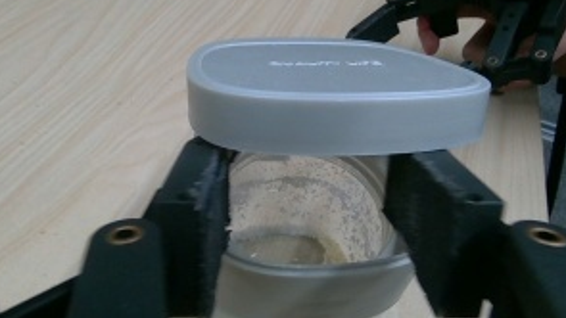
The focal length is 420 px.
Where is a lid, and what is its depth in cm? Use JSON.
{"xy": [313, 96], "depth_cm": 8.0}
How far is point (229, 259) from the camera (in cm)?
9.4
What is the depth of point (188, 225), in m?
0.072
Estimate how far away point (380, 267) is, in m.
0.090
